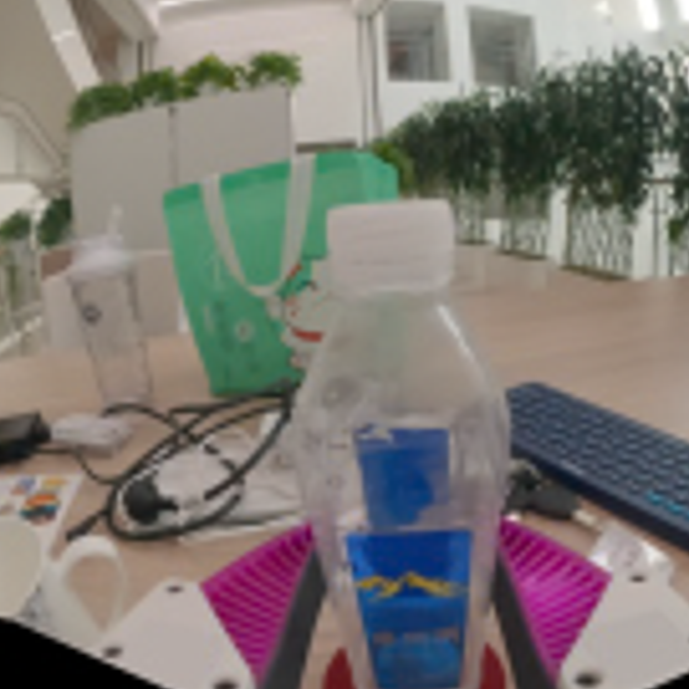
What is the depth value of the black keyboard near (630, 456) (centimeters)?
26.6 cm
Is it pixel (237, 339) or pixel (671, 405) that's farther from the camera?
Pixel (237, 339)
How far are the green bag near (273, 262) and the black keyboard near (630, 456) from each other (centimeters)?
37.1 cm
